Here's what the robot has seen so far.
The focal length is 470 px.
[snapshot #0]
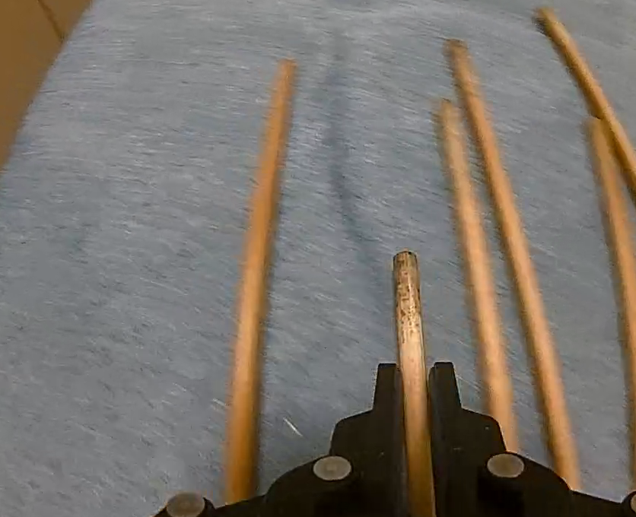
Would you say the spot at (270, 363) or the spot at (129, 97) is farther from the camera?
The spot at (129, 97).
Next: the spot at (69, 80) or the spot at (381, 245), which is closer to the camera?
The spot at (381, 245).
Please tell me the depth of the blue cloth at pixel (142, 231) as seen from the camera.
About 15.6 cm.
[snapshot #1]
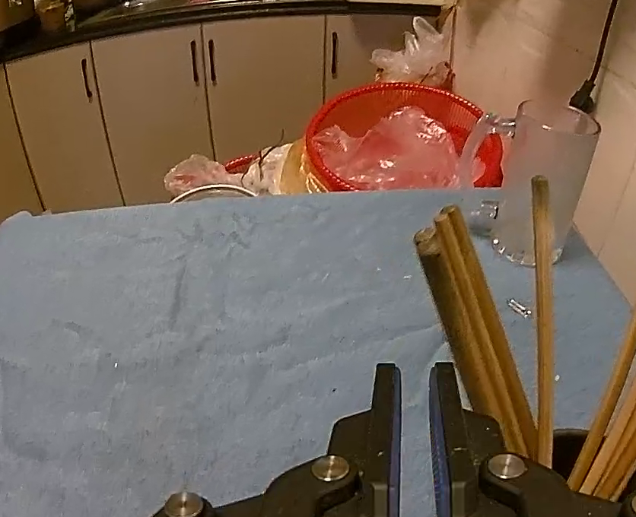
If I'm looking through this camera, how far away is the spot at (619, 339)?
About 35.1 cm.
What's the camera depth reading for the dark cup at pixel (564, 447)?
About 19.1 cm.
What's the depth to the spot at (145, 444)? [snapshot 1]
About 30.0 cm.
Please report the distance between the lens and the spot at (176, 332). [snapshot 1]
About 38.1 cm.
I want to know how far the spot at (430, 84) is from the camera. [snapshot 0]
About 17.2 cm.
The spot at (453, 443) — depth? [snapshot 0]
About 7.9 cm.
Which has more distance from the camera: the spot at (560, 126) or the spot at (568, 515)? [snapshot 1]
The spot at (560, 126).
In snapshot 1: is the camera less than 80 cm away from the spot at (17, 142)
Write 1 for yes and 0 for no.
0
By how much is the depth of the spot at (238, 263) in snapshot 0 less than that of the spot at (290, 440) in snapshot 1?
15.3 cm.
